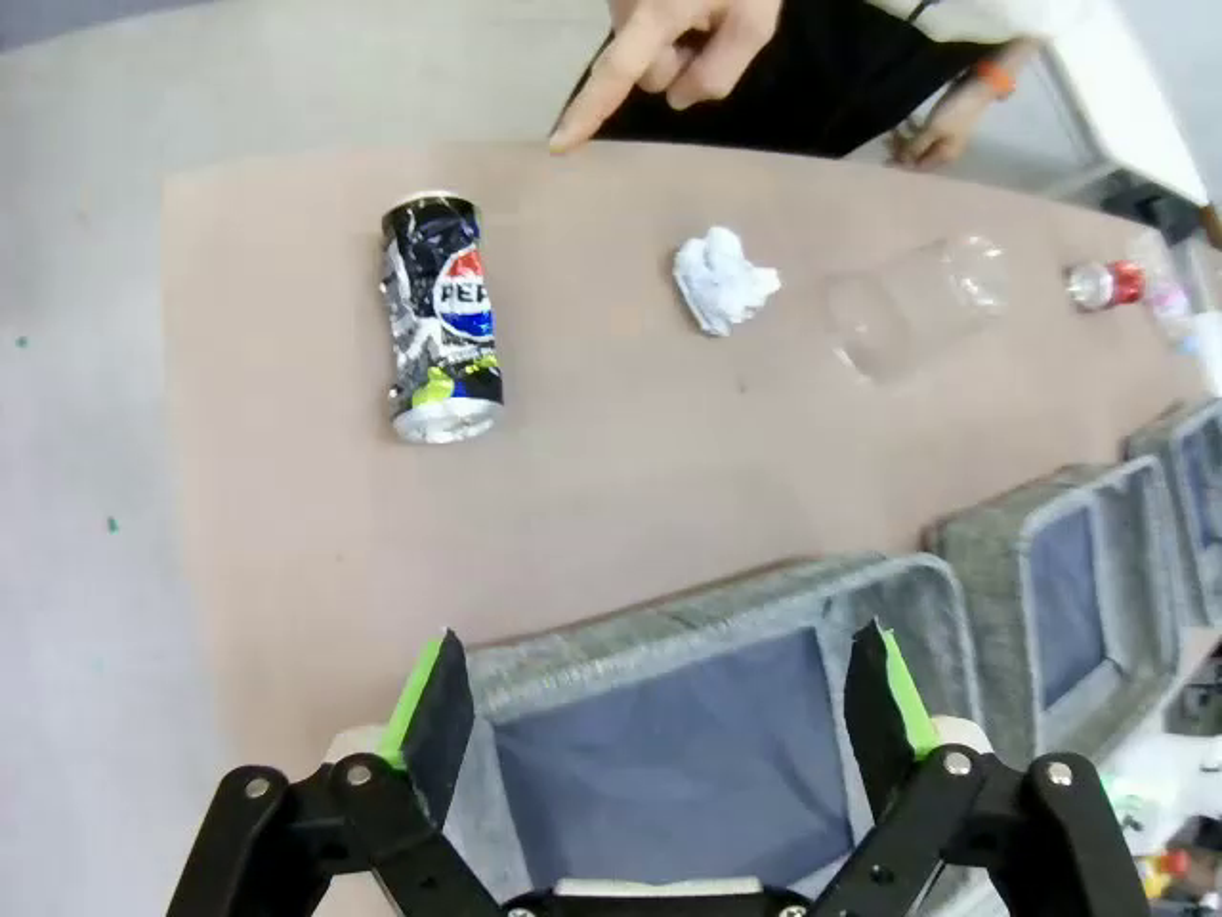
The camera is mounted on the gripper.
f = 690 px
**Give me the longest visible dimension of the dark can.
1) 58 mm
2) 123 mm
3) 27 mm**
2) 123 mm

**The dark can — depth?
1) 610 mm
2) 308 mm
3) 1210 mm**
2) 308 mm

